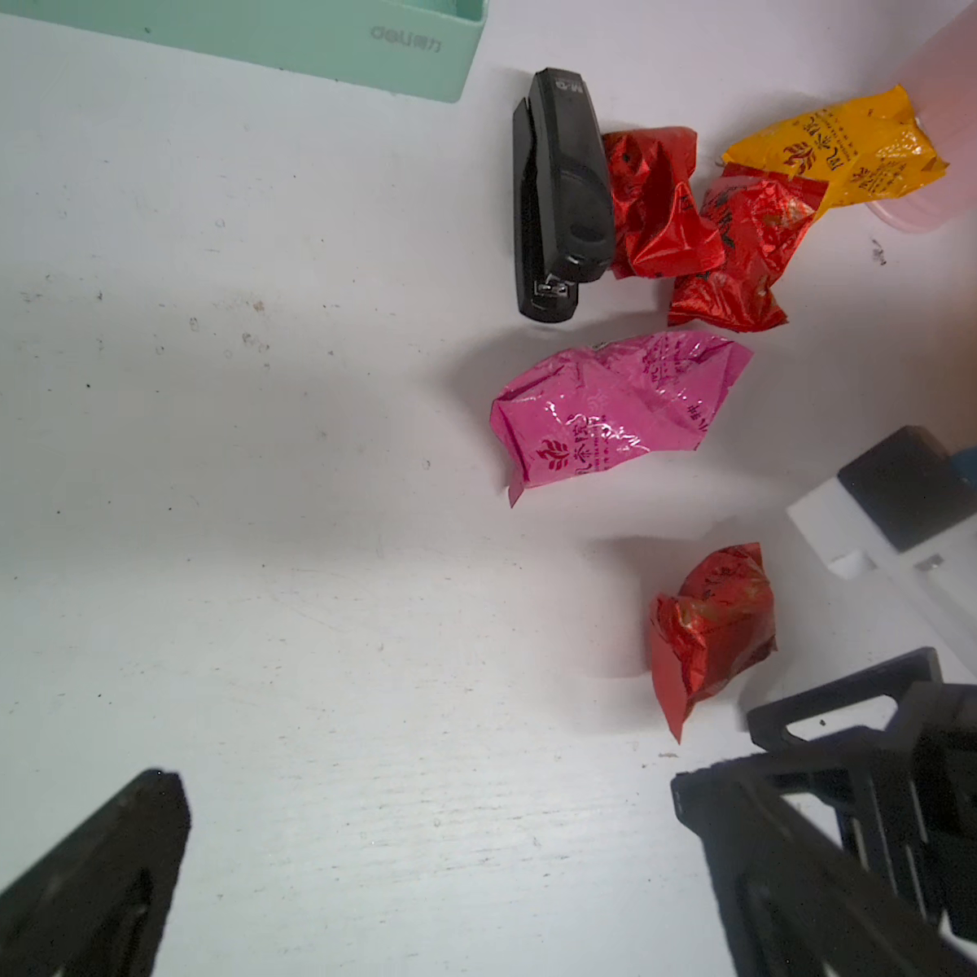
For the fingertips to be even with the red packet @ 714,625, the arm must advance one hundred fifteen millimetres.
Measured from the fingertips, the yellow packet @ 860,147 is three hundred forty-four millimetres away.
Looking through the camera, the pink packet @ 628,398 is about two hundred twenty-six millimetres away.
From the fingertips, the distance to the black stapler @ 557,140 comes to two hundred forty-six millimetres.
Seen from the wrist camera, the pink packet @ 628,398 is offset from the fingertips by seventy-three millimetres to the right.
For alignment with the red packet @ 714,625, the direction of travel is right.
